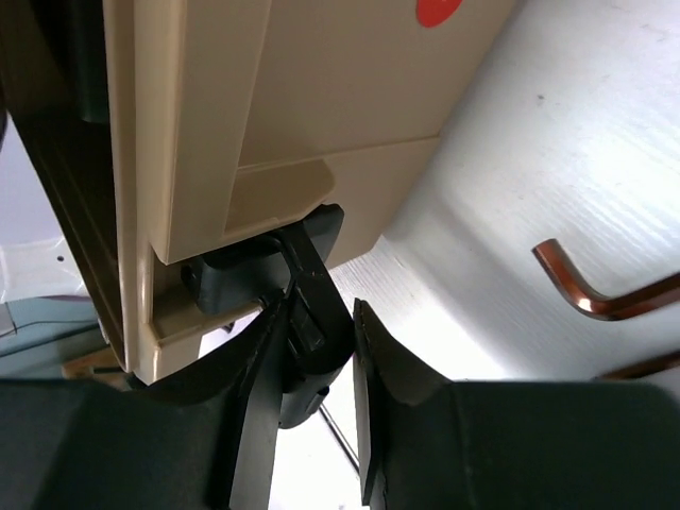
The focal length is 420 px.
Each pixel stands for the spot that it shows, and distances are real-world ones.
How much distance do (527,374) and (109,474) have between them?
0.771 ft

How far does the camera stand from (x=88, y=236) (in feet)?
0.844

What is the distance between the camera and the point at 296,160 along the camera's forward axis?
0.164 meters

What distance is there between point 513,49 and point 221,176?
0.506ft

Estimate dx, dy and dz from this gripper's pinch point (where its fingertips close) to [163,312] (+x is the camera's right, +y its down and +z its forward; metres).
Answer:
(-0.062, 0.003, 0.009)

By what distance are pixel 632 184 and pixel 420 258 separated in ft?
0.416

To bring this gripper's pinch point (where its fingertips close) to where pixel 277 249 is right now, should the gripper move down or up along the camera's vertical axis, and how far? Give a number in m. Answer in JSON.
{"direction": "up", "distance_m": 0.021}

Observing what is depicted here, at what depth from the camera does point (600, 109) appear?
16.9 cm

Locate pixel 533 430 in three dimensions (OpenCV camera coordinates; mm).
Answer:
(15, 13, 32)

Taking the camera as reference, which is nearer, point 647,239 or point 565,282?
point 647,239

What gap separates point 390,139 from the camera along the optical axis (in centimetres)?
19.7

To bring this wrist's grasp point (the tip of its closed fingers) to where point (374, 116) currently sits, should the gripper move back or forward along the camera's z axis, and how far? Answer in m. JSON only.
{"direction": "forward", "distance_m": 0.026}

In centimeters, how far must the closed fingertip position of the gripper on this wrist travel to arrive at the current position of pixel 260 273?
2.6

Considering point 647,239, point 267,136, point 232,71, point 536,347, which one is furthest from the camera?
point 536,347

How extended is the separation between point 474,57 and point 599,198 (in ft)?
0.282

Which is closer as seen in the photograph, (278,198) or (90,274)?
(278,198)

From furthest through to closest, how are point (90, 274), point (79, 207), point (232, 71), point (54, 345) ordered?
point (54, 345)
point (79, 207)
point (90, 274)
point (232, 71)

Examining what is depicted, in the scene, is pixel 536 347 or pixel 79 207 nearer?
pixel 536 347

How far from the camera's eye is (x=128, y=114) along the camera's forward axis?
0.108 meters

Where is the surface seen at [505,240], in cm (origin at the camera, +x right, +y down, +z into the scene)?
(8.7, -1.1, 21.9)

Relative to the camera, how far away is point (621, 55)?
15.9 cm

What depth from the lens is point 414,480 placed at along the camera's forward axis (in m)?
0.029

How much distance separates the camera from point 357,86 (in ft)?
0.513

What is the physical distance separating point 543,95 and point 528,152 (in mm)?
26

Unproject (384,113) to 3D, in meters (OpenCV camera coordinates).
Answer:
(0.019, -0.064, 0.179)

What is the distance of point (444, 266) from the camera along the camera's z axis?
25.6cm

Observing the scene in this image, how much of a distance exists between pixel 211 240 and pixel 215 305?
0.092ft
